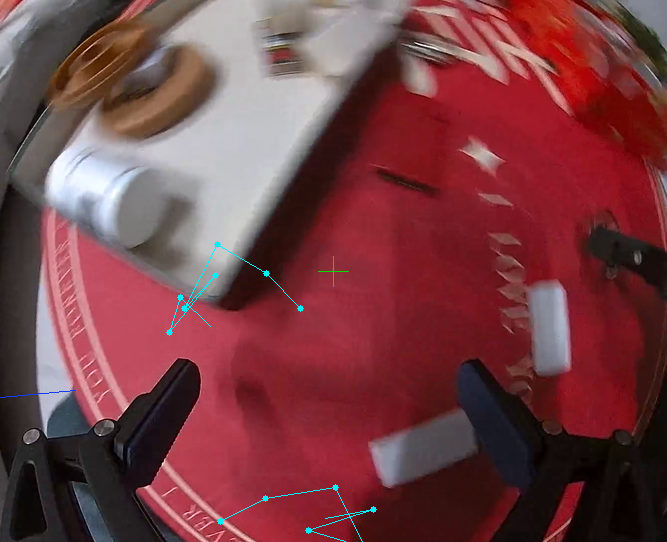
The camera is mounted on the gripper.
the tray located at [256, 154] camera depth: 160 mm
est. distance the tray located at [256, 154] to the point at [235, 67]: 80 mm
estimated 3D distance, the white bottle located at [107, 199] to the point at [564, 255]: 275 mm
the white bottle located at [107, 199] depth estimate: 111 mm
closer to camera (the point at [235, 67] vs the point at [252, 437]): the point at [252, 437]
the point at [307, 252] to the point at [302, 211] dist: 23 mm
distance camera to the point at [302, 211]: 161 mm
